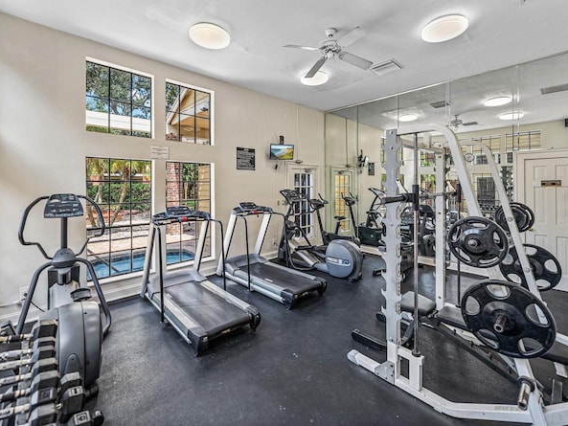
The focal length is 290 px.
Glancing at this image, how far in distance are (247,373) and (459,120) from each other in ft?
18.5

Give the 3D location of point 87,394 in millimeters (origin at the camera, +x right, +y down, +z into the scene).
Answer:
(-1475, 1368, 2179)

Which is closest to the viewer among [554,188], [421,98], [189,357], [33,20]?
[189,357]

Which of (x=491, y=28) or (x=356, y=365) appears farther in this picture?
(x=491, y=28)

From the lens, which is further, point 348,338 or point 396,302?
point 348,338

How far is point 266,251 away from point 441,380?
4353 mm

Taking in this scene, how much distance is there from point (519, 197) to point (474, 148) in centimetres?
104

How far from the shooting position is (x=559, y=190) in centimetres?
426

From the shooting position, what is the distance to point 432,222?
576 centimetres

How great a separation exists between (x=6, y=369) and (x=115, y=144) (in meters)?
3.64

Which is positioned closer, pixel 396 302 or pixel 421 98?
pixel 396 302

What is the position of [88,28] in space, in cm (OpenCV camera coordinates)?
(-241, -229, 359)

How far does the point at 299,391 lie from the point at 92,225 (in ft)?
11.7

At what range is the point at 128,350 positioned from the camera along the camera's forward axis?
2881 mm

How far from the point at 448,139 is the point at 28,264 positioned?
4.70m

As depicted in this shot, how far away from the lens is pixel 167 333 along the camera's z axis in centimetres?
321

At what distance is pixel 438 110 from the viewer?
566 centimetres

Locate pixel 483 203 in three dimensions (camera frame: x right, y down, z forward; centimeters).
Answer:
(338, -16, 486)

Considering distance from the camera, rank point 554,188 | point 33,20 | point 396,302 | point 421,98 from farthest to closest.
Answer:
point 421,98 > point 554,188 > point 33,20 > point 396,302

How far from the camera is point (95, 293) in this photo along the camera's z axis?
397 cm

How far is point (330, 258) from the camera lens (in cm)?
501

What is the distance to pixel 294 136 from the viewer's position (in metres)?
6.77

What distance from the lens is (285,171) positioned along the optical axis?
661cm
